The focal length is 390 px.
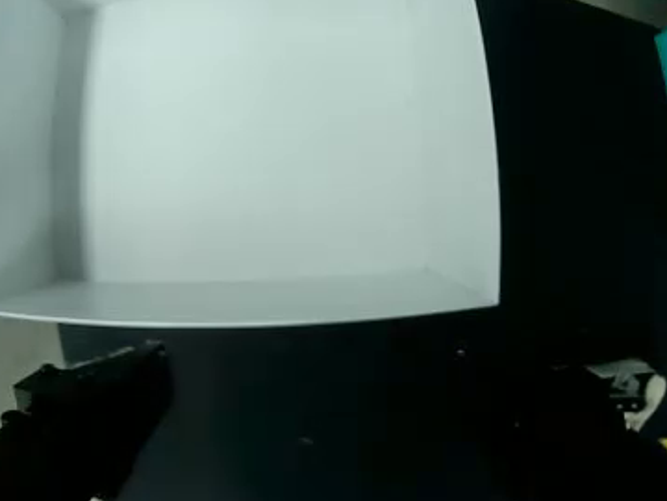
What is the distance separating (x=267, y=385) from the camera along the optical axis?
35.7 centimetres

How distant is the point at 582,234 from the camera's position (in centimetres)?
36.7

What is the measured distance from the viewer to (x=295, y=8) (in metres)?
0.320

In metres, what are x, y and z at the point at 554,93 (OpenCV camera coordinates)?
(0.243, -0.162, 0.350)

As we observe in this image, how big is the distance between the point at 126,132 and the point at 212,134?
0.087 metres

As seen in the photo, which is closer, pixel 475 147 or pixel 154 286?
pixel 475 147

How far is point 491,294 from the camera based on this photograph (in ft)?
0.713

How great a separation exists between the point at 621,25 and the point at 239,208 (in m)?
0.533

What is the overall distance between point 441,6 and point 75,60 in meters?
0.359

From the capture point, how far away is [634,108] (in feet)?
1.179

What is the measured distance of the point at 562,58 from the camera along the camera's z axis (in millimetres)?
347

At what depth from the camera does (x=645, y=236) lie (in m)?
0.376

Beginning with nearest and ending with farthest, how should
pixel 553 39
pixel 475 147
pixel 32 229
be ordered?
1. pixel 475 147
2. pixel 32 229
3. pixel 553 39

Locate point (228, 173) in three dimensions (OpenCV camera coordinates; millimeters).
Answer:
(-92, -67, 333)

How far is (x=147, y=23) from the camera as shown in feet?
1.015

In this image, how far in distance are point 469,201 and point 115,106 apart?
325 millimetres

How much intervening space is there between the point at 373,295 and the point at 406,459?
22.9 centimetres

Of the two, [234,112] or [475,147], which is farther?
[234,112]

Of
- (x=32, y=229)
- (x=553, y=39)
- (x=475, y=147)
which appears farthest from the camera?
(x=553, y=39)

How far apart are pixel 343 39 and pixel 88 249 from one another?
0.320 m

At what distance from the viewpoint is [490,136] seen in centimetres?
20.5

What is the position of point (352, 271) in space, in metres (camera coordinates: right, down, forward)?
(0.018, 0.019, 0.351)

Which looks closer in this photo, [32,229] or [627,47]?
[32,229]
